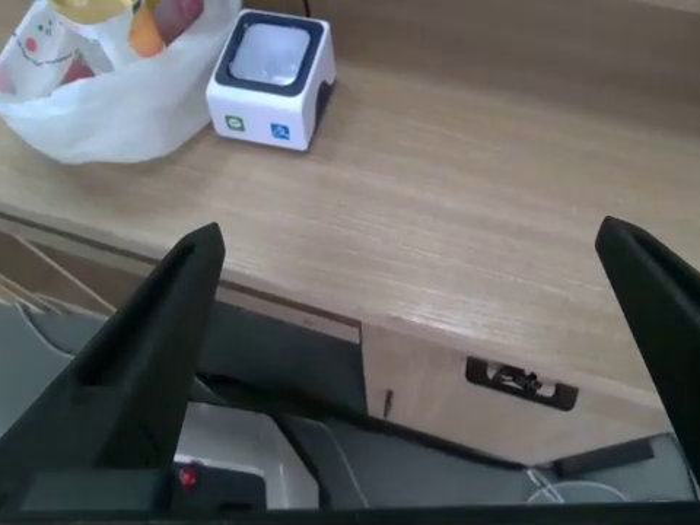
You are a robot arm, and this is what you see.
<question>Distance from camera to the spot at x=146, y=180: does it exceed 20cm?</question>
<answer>Yep</answer>
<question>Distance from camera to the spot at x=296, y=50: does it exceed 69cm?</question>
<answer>Nope</answer>
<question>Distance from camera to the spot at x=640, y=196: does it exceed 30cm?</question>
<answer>Yep</answer>
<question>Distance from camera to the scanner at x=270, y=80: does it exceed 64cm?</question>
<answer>Nope</answer>
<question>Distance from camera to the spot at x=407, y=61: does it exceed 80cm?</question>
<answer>Nope</answer>
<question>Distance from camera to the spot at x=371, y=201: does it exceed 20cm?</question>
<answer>Yep</answer>
